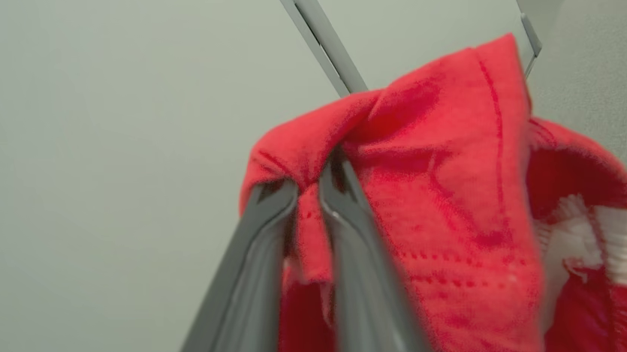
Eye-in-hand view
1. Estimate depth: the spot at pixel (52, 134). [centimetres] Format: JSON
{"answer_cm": 39.0}
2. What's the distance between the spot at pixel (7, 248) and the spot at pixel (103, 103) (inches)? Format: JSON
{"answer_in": 7.3}
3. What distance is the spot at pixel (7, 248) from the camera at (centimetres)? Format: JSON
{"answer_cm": 37.0}
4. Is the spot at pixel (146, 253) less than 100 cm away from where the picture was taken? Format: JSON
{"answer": true}
